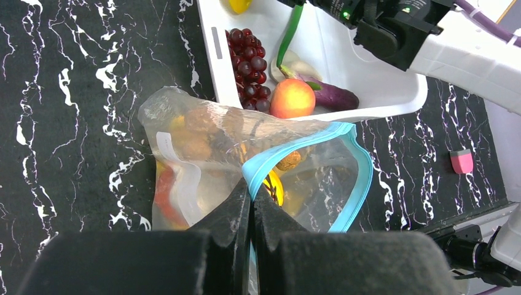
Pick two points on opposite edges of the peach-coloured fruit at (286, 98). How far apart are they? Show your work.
True size ≈ 6.6 cm
Edges: (271, 98), (314, 98)
Size in pixels = 314 - 271 = 43 px
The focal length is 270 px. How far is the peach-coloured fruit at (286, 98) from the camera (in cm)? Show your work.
Distance from the camera = focal length × true size / size in pixels = 270 × 6.6 / 43 = 41.4 cm
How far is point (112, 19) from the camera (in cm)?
39.0
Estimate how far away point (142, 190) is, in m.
0.378
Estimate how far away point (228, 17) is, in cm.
44.8
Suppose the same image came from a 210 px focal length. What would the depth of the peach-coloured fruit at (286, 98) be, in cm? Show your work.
Distance from the camera = focal length × true size / size in pixels = 210 × 6.6 / 43 = 32.2 cm
